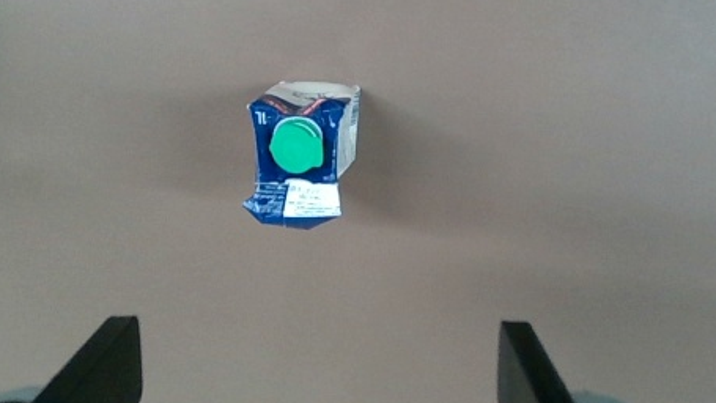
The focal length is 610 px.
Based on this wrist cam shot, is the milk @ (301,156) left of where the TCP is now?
yes

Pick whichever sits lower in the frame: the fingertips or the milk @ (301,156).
the fingertips

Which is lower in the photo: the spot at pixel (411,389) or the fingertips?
the spot at pixel (411,389)

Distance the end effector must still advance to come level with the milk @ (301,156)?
about 21.3 cm

